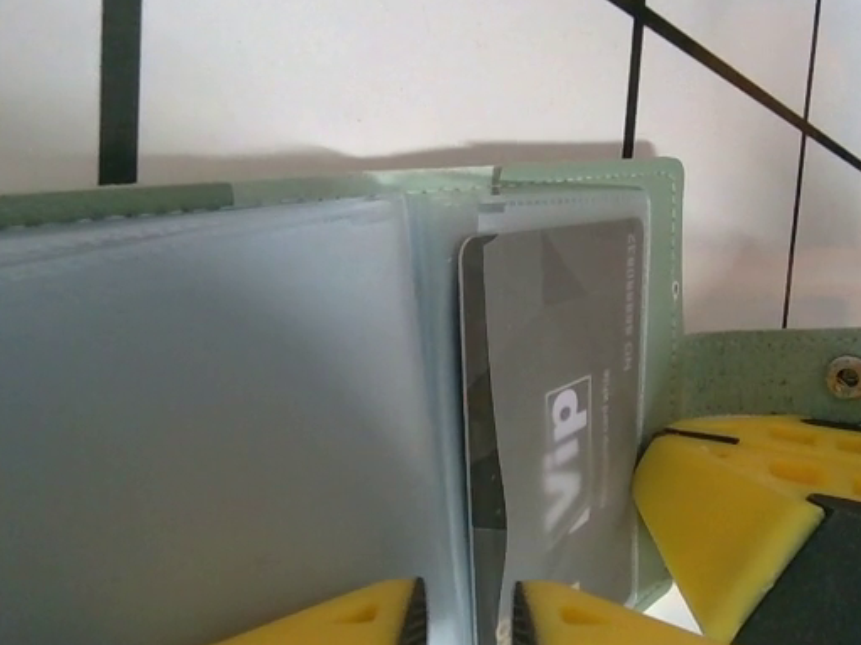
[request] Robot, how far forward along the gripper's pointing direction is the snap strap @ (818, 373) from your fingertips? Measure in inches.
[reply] 2.5 inches
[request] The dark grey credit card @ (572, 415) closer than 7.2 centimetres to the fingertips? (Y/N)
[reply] Y
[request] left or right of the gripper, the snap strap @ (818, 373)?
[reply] Right
